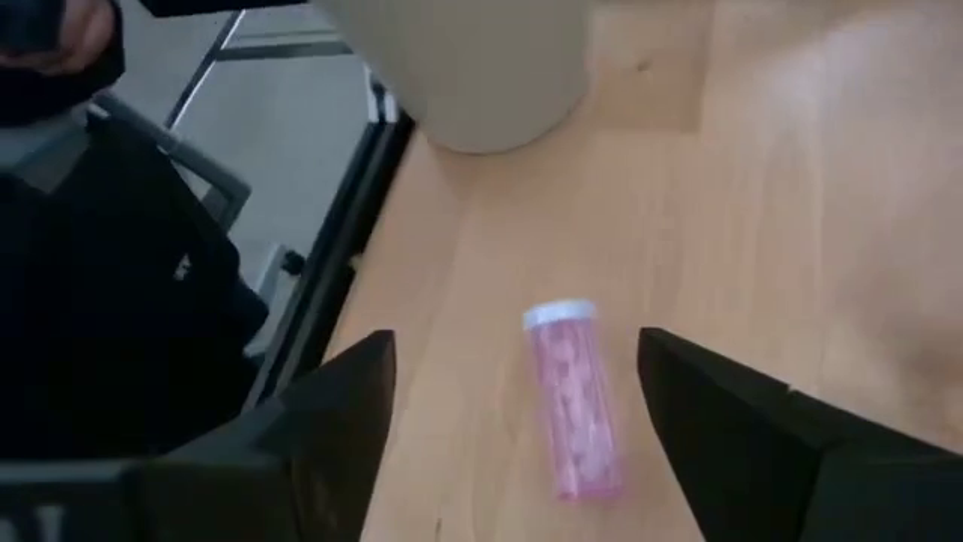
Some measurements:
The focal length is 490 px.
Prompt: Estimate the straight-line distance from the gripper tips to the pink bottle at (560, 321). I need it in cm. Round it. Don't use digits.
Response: eight centimetres

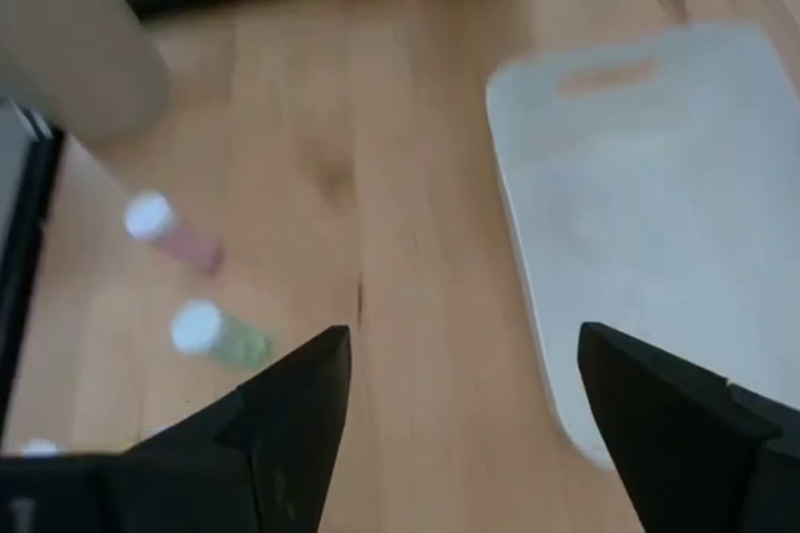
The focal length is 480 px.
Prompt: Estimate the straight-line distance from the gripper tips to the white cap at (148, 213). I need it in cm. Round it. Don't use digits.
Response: twenty-two centimetres

